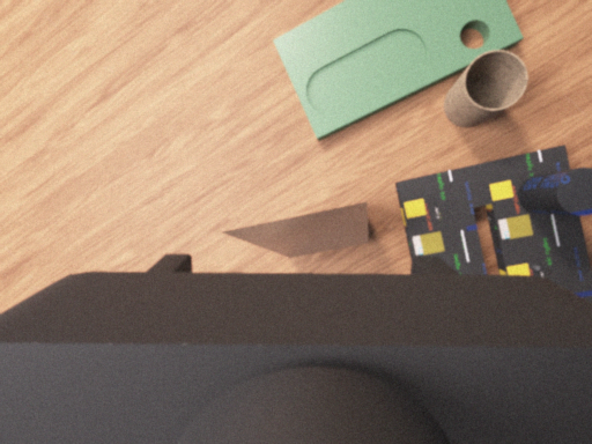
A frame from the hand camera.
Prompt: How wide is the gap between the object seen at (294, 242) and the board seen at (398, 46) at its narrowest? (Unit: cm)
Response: 7.3

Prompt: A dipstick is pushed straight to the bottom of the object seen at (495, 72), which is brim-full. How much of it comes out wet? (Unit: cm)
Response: 6.2

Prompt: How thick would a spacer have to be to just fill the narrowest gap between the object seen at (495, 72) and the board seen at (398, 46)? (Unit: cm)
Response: 0.8

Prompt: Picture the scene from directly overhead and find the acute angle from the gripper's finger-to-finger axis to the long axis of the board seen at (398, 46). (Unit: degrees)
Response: 25

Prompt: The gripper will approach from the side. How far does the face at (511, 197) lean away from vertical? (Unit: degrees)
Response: 89

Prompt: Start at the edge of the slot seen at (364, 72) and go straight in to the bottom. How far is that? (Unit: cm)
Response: 0.3

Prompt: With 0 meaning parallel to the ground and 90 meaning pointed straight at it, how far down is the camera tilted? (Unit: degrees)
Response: 80

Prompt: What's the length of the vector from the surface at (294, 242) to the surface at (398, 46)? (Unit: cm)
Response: 21.7

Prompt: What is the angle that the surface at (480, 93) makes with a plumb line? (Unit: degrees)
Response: 90

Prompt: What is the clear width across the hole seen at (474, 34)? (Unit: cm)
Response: 2.6

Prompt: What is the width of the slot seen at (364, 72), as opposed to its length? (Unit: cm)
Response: 4.9

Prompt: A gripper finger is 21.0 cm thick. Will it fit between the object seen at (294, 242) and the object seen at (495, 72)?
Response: no

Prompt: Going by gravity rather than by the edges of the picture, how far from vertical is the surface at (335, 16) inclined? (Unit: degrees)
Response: 90

